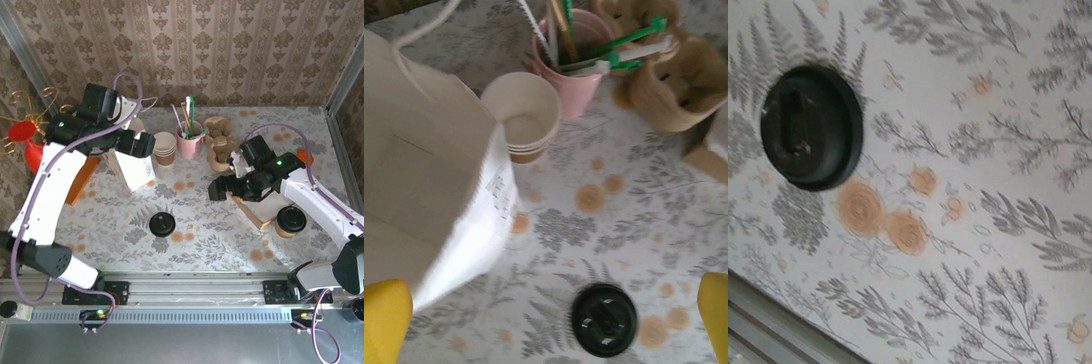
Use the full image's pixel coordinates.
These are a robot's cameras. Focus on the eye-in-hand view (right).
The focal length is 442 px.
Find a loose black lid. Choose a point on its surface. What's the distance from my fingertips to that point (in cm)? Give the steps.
Where the fingertips would meet: pixel (936, 357), depth ≈ 9.3 cm
Loose black lid: pixel (809, 126), depth ≈ 29.2 cm
Forward = object depth - fingertip depth = 29.2 - 9.3 = 19.9 cm
Right of the fingertips ≈ -8.2 cm
Down from the fingertips ≈ -7.8 cm
Distance = √(forward² + right² + down²) = √(19.9² + (-8.2)² + (-7.8)²) = 22.9 cm
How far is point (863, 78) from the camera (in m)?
0.288
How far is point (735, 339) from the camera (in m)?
0.423
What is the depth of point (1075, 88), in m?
0.223
